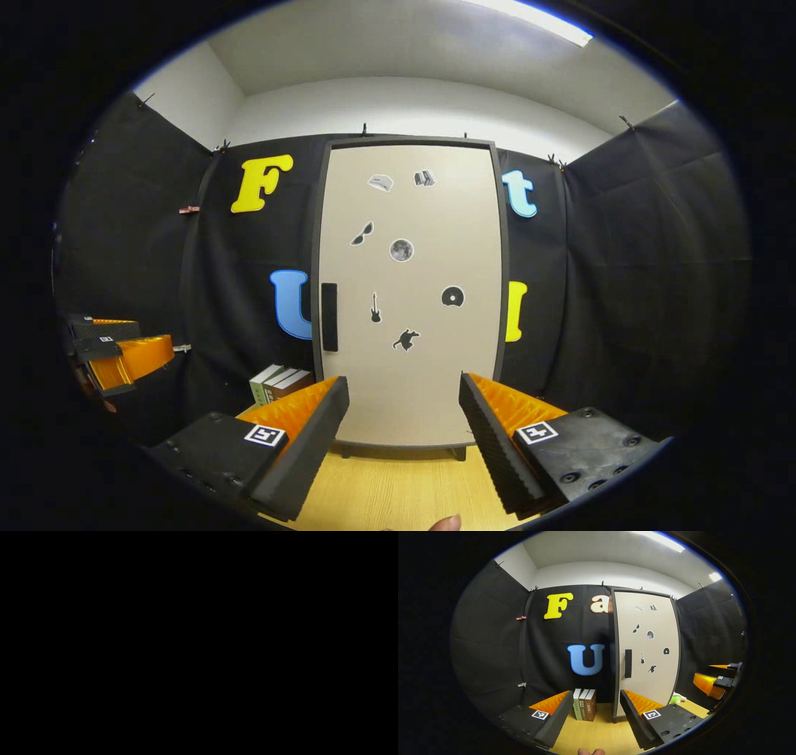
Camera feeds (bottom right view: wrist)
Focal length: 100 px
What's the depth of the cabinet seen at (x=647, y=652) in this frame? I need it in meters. 0.427 meters.
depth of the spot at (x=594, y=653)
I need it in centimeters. 86.2 centimeters.
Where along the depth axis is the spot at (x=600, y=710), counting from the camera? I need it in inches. 26.9 inches.
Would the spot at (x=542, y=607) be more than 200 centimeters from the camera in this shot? Nope.
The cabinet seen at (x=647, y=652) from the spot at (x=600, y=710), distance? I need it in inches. 26.9 inches.
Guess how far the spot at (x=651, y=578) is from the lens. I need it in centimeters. 90.1 centimeters.
